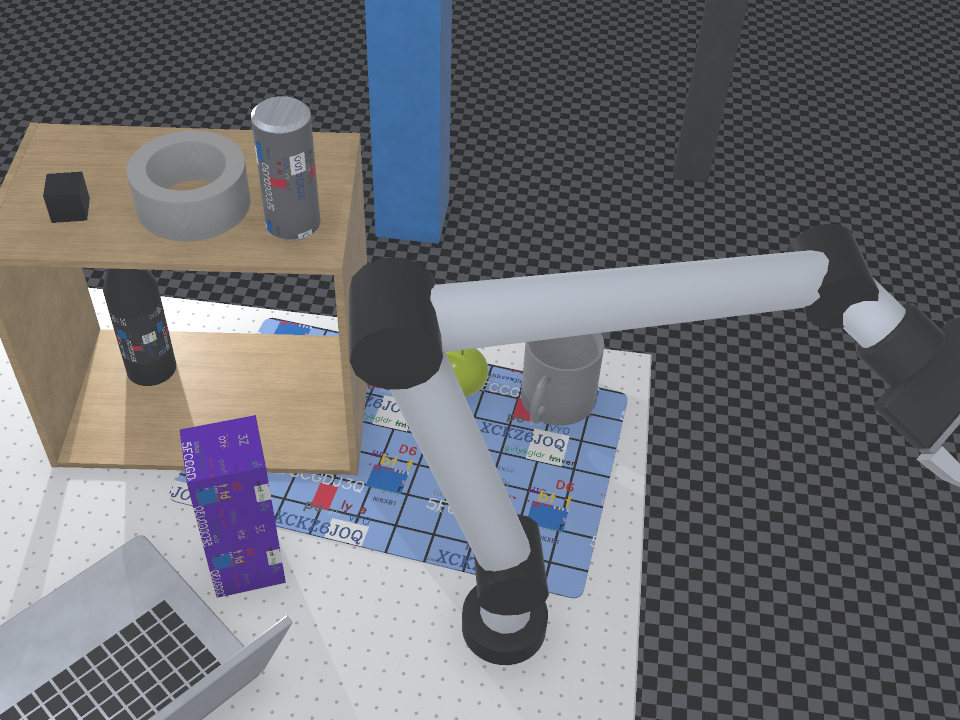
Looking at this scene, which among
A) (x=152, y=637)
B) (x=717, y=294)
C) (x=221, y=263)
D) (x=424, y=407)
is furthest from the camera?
(x=152, y=637)

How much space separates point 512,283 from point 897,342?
1.274 ft

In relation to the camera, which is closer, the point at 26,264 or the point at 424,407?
the point at 424,407

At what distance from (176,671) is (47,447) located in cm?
31.7

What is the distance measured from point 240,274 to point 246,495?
1.637 metres

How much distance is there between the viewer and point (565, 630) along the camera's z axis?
120.4cm

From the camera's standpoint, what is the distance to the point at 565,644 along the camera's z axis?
119.3 centimetres

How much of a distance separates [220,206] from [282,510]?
37.1cm

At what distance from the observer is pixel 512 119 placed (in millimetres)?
3116

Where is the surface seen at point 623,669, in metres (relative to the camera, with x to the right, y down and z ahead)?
(0.146, 0.315, 1.176)

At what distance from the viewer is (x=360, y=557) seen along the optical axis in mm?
1257

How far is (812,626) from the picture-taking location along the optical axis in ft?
6.882

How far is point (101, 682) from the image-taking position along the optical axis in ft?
3.728

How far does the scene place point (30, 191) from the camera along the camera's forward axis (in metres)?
1.154

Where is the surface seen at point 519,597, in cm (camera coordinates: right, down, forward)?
(3.7, 22.4, 109.1)

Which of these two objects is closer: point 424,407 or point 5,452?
point 424,407

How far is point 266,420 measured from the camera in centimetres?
136.9
